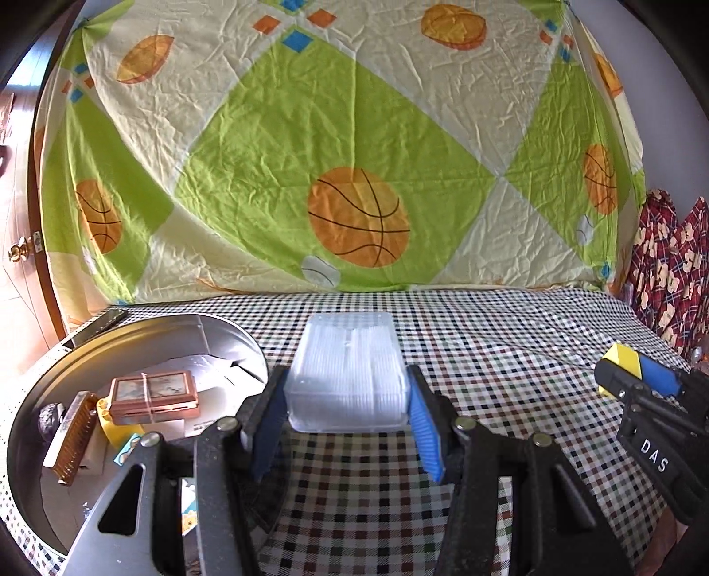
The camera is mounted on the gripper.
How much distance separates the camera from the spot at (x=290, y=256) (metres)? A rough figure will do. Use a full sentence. The estimated depth of the spot at (x=290, y=256) from the camera is 0.43 metres.
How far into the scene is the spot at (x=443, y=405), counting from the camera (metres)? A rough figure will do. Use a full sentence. The spot at (x=443, y=405) is at a depth of 0.09 metres.
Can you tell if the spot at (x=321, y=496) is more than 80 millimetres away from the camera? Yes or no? yes
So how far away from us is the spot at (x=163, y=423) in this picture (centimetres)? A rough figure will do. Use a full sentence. The spot at (x=163, y=423) appears at a camera distance of 16 centimetres.
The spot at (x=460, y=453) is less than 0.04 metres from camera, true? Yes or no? no
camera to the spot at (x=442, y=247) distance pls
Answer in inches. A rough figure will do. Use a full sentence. In camera coordinates, the spot at (x=442, y=247) has a depth of 16 inches.
